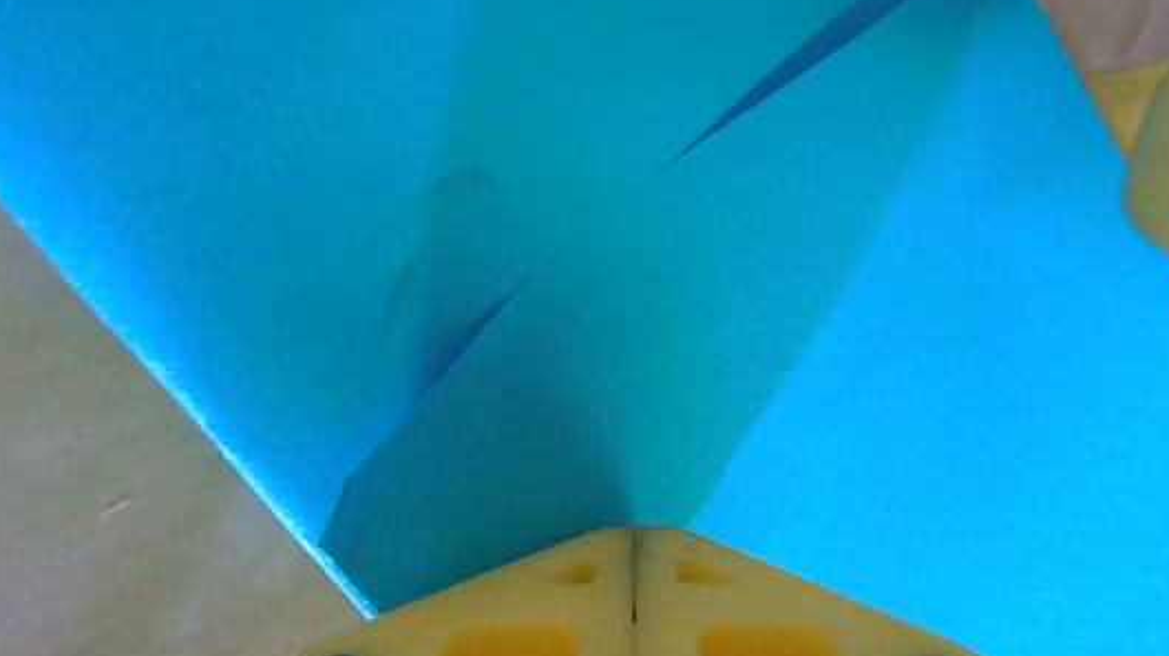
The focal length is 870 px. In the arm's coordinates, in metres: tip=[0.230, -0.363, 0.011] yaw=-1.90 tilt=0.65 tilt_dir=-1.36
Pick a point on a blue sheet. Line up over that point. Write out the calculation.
Blue sheet: at (387, 54)
Where the gripper would land: (635, 518)
Offset right in the picture ≈ -0.026 m
Offset up in the picture ≈ 0.049 m
Picture right, in the arm's axes = (cos(yaw), sin(yaw)) = (cos(-1.90), sin(-1.90)) = (-0.323, -0.946)
Picture up, in the arm's axes = (-sin(yaw), cos(yaw)) = (0.946, -0.323)
Move = offset right × picture right + offset up × picture up = -0.026 × (-0.323, -0.946) + 0.049 × (0.946, -0.323) = (0.055, 0.009) m
Target = tip + move = (0.230, -0.363) + (0.055, 0.009) = (0.285, -0.354) m
Distance to move = √(0.055² + 0.009²) = 0.056 m
Lined up before the move (within 0.02 m)? 0.056 ≥ 0.02, so no
